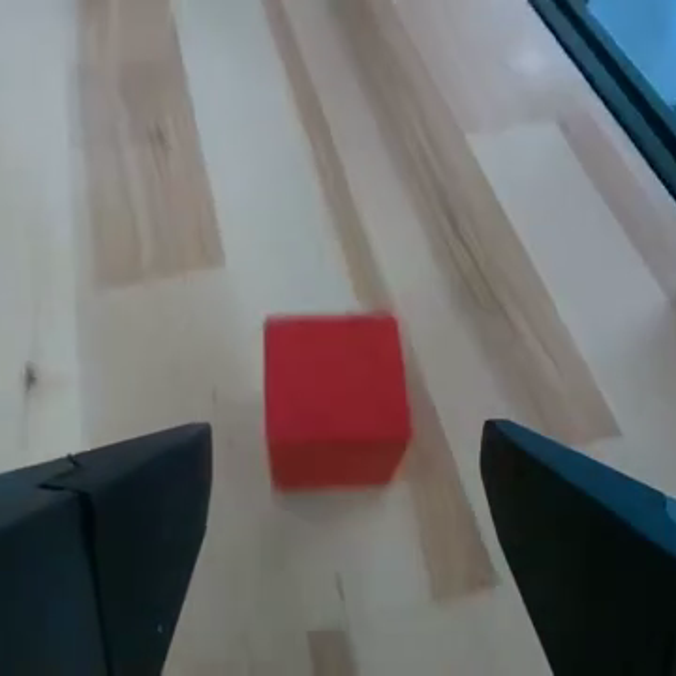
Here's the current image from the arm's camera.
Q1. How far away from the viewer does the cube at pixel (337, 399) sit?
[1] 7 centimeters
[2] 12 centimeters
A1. [2] 12 centimeters

